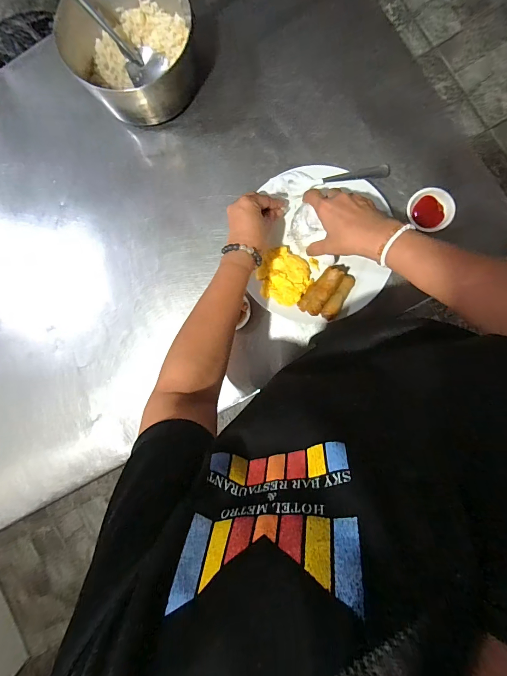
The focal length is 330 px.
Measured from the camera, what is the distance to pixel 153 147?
1.945ft

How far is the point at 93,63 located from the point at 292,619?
79.9 cm

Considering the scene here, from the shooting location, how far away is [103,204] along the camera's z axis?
60.8cm

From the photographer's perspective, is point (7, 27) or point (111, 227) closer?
point (111, 227)

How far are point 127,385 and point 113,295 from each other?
0.553 ft

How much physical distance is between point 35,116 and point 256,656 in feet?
2.767

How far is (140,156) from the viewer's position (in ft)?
1.954

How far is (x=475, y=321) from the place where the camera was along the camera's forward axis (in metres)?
0.331

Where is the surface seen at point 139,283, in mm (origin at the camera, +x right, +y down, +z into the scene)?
(-209, -104, 594)

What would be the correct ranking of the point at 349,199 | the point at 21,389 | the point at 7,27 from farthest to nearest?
the point at 7,27 → the point at 21,389 → the point at 349,199

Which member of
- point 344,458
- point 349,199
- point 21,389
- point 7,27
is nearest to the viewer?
point 344,458

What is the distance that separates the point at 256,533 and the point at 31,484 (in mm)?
633

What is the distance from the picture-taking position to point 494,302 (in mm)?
314

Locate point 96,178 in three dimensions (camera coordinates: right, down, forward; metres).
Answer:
(-0.303, -0.311, 0.610)

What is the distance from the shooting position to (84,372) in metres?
0.603

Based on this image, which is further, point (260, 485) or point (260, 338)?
point (260, 338)

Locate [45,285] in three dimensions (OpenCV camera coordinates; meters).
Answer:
(-0.408, -0.105, 0.634)

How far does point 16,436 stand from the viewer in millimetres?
641

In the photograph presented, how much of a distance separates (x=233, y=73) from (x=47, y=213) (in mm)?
436

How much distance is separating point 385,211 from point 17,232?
678 millimetres

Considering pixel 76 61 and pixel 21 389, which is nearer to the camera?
pixel 76 61

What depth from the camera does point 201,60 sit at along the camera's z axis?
54.7cm

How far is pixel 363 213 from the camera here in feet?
1.316
